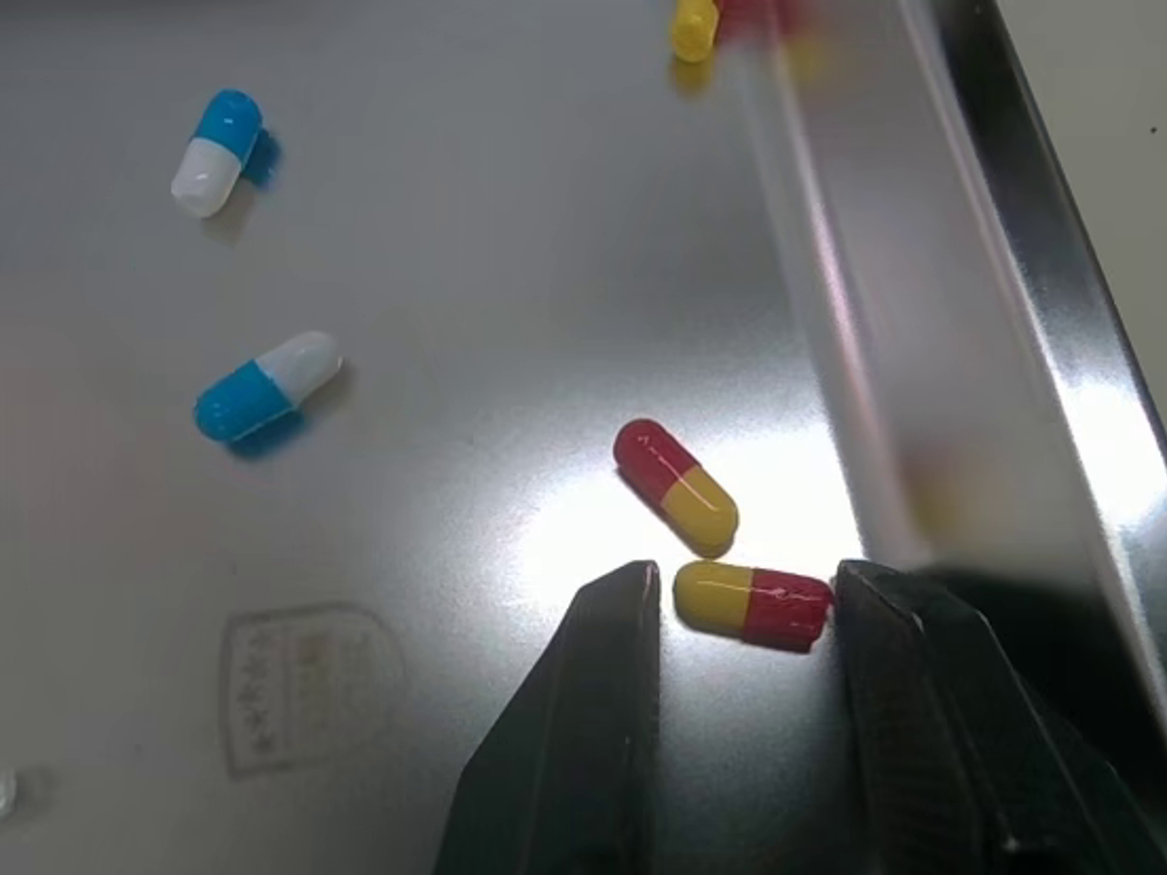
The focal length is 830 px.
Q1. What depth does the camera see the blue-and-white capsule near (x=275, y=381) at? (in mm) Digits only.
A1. 111

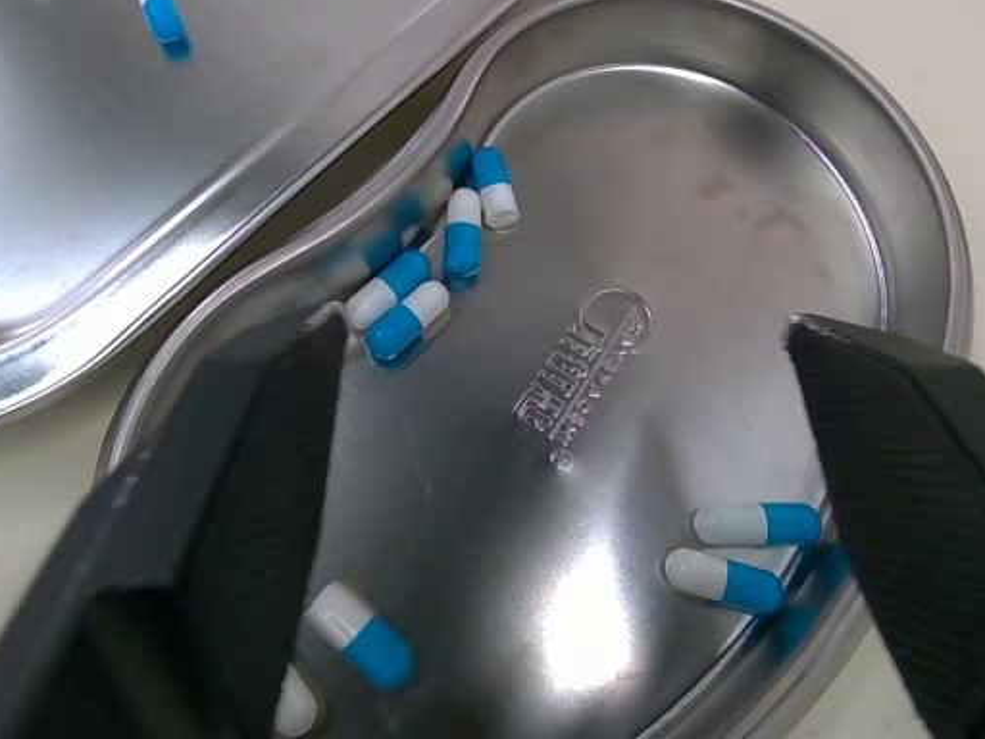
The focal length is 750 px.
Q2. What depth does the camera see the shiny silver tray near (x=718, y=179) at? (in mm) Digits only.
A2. 176

